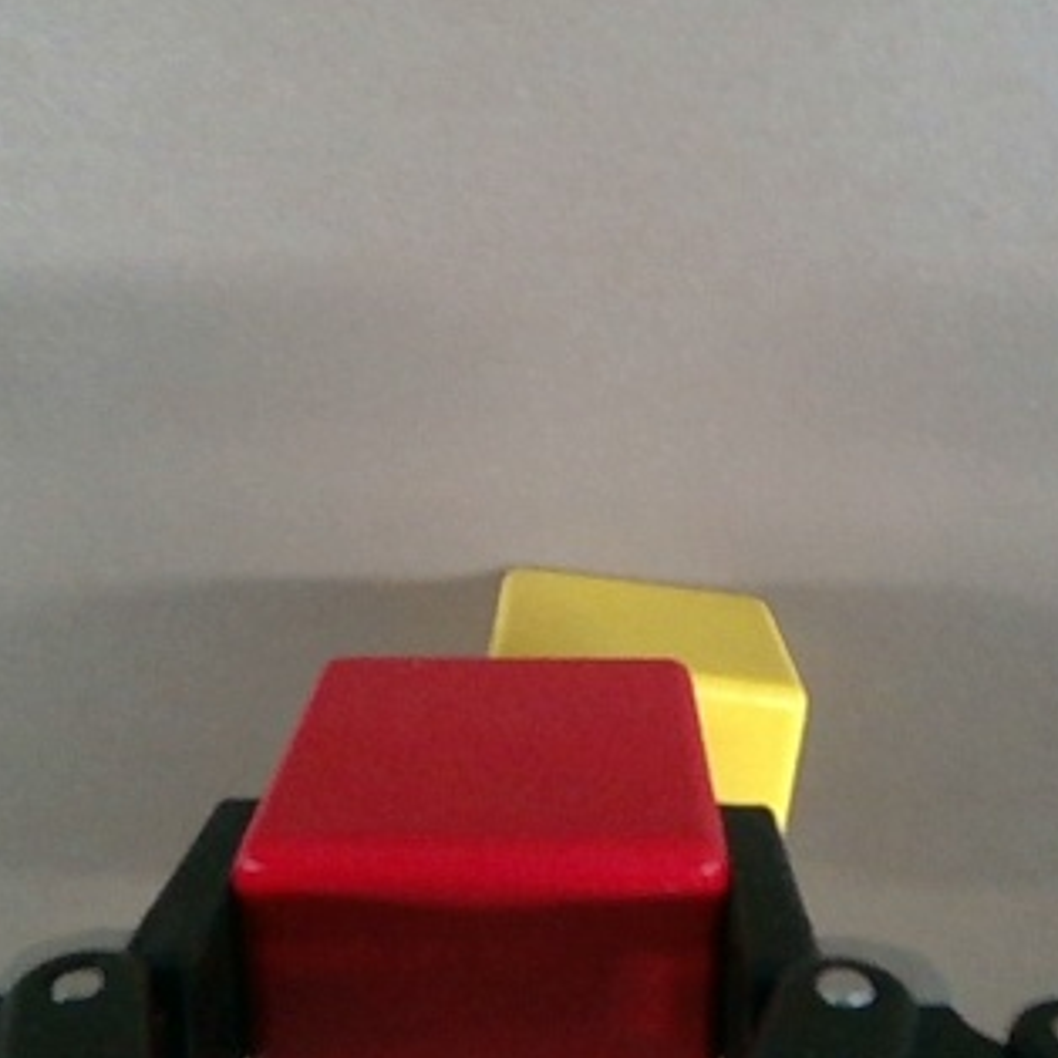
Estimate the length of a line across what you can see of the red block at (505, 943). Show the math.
Physical size: about 4.8 cm
Endpoints: (247, 943), (716, 943)
Apparent size = 716 - 247 = 469 px
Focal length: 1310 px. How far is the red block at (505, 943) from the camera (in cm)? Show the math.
Depth = focal length * physical size / apparent size = 1310 * 4.8 / 469 = 13.4 cm
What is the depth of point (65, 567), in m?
0.25
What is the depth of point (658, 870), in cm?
13.1
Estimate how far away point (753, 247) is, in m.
0.24
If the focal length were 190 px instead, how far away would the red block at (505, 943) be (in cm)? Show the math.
Depth = focal length * physical size / apparent size = 190 * 4.8 / 469 = 1.9 cm
